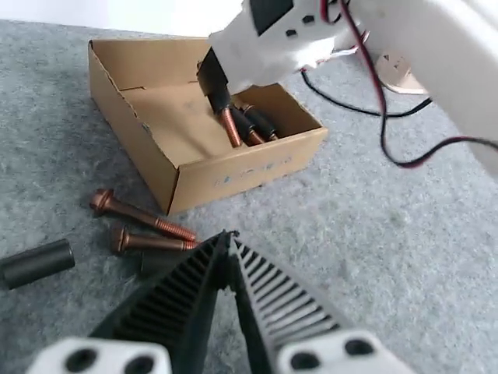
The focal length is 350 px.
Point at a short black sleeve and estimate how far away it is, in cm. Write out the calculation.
Pixel: (36, 263)
Edge pixels: (31, 249), (41, 278)
Apparent span = sqrt((41 - 31)**2 + (278 - 249)**2) = 31 px
Real span ~ 1.8 cm
Distance from the camera = focal length * real span / apparent span = 350 * 1.8 / 31 = 20.3 cm
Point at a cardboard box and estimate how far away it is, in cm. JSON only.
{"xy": [240, 172], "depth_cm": 27.6}
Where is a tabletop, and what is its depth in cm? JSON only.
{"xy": [404, 257], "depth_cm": 30.3}
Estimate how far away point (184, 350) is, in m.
0.08
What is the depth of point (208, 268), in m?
0.11
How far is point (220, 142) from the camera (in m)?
0.33
